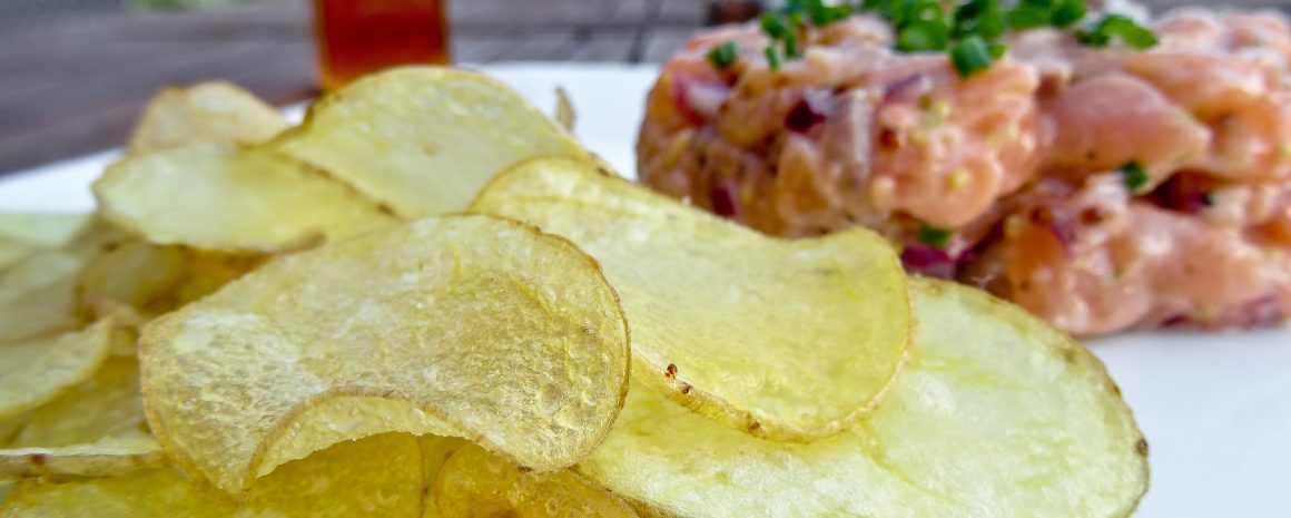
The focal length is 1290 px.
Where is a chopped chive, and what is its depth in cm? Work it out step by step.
Pixel: (1120, 31)
Opposite edges: (1077, 31), (1155, 35)
Size in the image = sqrt((1155 - 1077)^2 + (35 - 31)^2) = 78 px
Actual size ≈ 1.2 cm
Depth = focal length * actual size / size in the image = 1290 * 1.2 / 78 = 19.8 cm
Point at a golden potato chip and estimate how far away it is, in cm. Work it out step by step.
Pixel: (392, 351)
Opposite edges: (144, 379), (623, 324)
Size in the image = sqrt((623 - 144)^2 + (379 - 324)^2) = 482 px
Actual size ≈ 4.9 cm
Depth = focal length * actual size / size in the image = 1290 * 4.9 / 482 = 13.1 cm
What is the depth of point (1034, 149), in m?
0.193
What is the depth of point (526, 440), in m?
0.119
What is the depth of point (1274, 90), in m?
0.193
